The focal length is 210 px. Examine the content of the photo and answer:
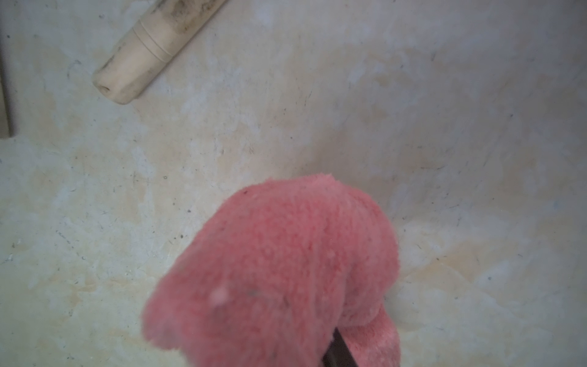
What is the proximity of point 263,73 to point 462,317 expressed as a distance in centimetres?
21.7

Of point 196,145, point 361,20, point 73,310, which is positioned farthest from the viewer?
point 73,310

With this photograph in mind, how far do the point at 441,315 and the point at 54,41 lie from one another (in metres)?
0.35

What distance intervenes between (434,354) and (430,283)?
57 millimetres

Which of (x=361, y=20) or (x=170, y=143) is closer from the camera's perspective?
(x=361, y=20)

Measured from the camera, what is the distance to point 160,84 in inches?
5.97

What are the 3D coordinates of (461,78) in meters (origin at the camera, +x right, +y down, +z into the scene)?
(0.105, -0.067, 0.125)

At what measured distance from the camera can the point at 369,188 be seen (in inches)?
5.70

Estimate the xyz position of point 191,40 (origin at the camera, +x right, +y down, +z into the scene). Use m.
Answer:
(-0.068, -0.100, 0.142)

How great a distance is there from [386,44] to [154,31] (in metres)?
0.14

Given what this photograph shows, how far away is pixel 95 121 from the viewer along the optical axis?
0.542 feet

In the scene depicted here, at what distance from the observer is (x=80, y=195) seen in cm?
18.0

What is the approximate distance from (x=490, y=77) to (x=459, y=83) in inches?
0.65

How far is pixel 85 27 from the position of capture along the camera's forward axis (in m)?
0.15

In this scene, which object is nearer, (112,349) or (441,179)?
(441,179)

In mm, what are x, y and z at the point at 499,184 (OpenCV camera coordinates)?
(135, -7, 132)

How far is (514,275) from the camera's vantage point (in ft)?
0.46

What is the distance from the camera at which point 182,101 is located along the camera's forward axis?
0.497 feet

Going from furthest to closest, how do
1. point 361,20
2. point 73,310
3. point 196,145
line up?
point 73,310 → point 196,145 → point 361,20

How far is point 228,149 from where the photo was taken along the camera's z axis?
15.4 centimetres

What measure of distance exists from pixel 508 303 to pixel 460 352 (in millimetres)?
49

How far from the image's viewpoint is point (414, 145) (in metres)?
0.14

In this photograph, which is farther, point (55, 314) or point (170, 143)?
point (55, 314)
